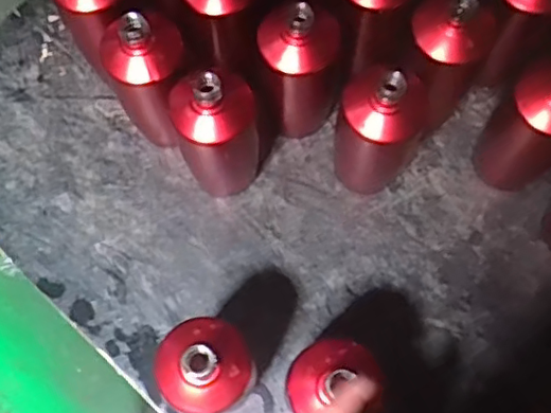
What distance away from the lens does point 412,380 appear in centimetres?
68.9

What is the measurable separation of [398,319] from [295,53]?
296 millimetres

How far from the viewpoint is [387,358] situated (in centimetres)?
69.4

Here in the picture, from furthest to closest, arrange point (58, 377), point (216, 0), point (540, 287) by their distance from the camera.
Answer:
point (58, 377) > point (540, 287) > point (216, 0)

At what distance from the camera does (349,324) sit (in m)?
0.710

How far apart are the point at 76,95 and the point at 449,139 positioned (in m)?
0.448

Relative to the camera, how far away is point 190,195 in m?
0.766

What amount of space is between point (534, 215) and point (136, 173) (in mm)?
455

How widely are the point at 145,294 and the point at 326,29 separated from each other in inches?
13.45

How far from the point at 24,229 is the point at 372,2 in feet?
1.484

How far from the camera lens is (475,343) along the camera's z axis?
28.09 inches

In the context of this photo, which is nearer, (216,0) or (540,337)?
(216,0)

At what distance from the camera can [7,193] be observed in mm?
761

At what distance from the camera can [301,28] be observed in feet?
1.981

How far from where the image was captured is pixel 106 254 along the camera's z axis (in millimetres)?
743

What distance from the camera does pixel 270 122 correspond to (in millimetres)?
759

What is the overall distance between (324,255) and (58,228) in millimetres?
302

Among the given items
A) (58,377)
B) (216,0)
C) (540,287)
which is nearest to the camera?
(216,0)

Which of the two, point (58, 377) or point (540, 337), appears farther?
point (58, 377)

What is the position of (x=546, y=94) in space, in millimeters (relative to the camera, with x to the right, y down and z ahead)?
(239, -99, 586)

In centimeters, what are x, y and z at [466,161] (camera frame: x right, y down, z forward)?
(22.2, -5.2, 76.9)

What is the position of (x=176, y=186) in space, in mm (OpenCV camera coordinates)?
(-115, -23, 768)

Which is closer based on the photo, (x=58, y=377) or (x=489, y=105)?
(x=489, y=105)
